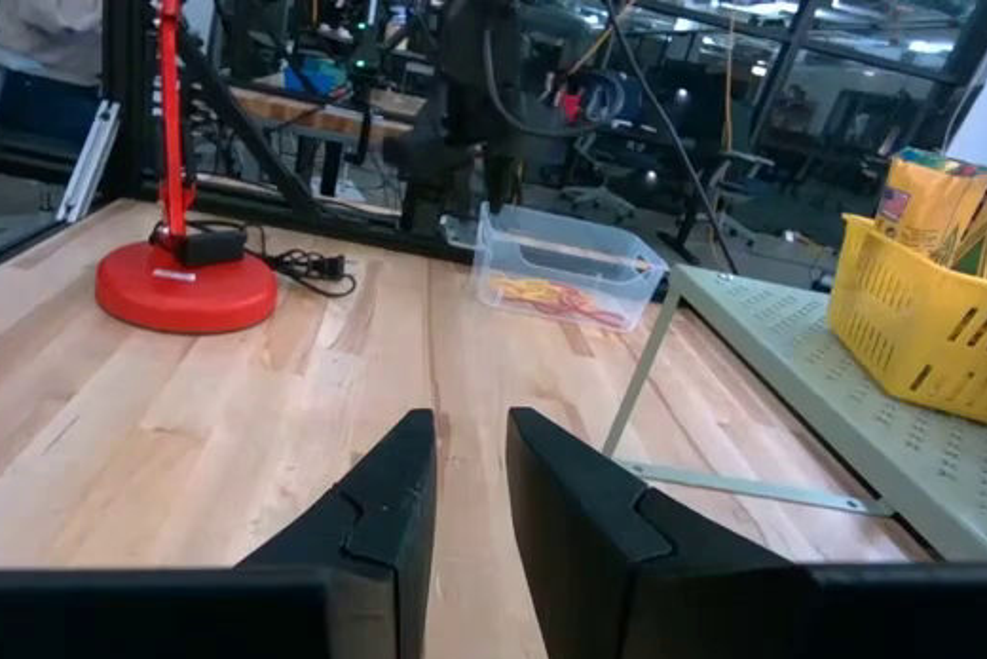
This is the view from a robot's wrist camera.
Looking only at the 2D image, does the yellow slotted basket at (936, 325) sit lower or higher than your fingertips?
higher

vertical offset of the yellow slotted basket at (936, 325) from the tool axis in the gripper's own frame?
2.5 centimeters down

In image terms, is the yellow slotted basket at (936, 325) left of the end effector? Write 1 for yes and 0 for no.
0

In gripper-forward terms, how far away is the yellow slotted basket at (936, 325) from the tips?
13.4 centimeters

